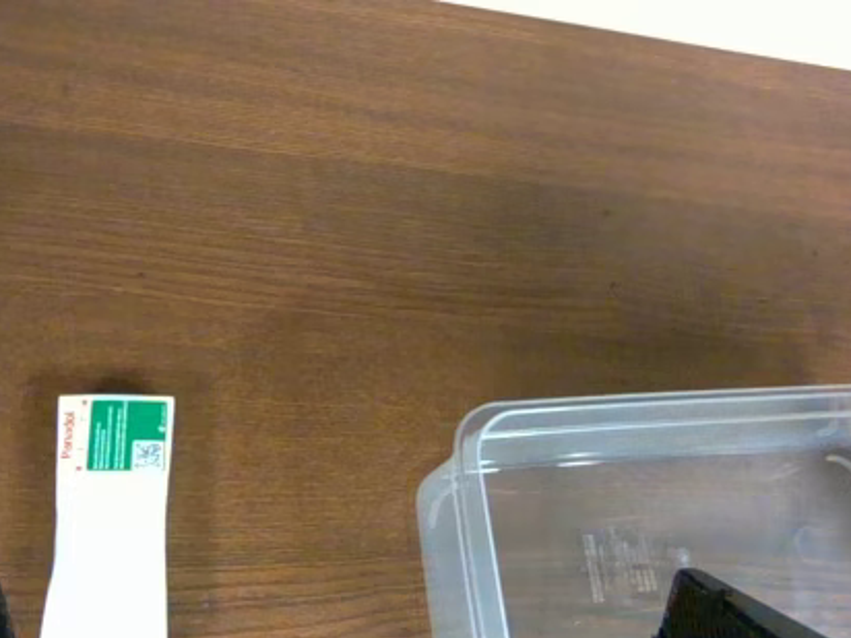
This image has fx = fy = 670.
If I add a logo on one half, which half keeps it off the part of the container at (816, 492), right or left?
left

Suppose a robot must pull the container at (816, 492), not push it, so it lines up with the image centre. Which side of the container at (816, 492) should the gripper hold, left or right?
left

